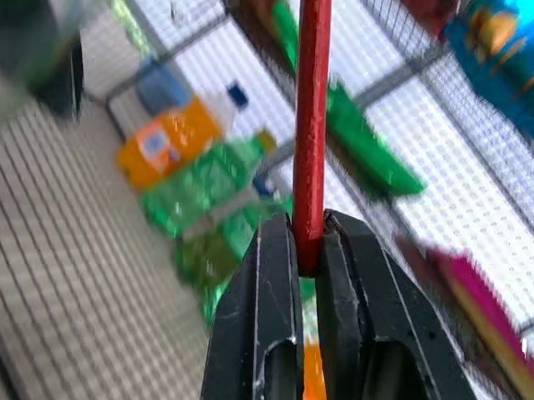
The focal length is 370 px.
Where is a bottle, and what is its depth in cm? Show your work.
Pixel: (180, 134)
Edge pixels: (124, 171), (243, 93)
Apparent size = sqrt((243 - 124)^2 + (171 - 93)^2) = 142 px
True size: about 16.6 cm
Depth = focal length * true size / apparent size = 370 * 16.6 / 142 = 43.3 cm
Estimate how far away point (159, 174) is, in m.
0.41
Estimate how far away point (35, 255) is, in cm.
23.6
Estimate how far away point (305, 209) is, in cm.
8.5
